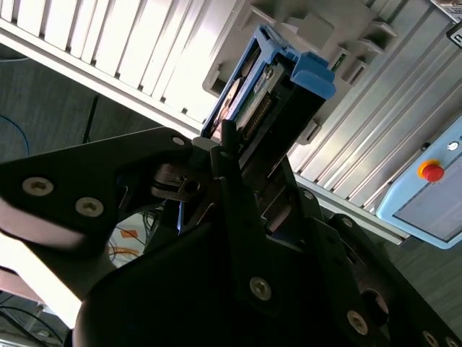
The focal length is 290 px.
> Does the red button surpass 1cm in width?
yes
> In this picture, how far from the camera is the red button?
By my estimate, the red button is 46.5cm from the camera.
